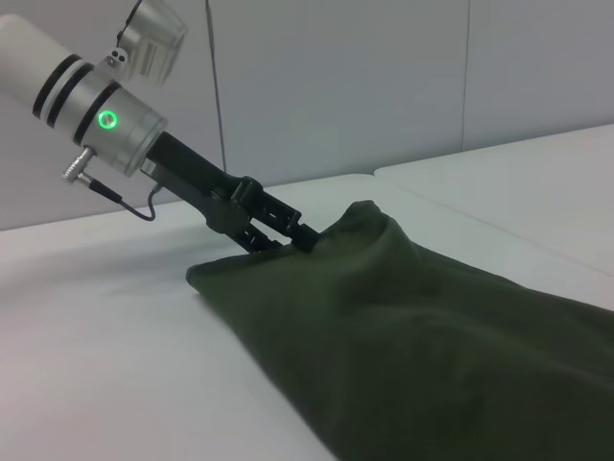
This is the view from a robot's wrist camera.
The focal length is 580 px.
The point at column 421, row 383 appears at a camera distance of 35.6 centimeters.
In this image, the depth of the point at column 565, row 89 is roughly 98.6 centimeters.
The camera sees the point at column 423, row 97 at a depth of 87.1 centimeters.
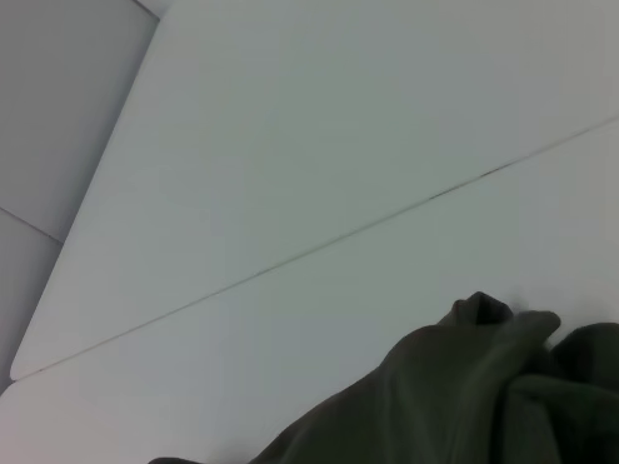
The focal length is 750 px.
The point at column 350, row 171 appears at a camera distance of 47.5 centimeters.
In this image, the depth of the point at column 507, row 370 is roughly 23.3 centimeters.
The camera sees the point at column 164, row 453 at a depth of 46.8 centimeters.
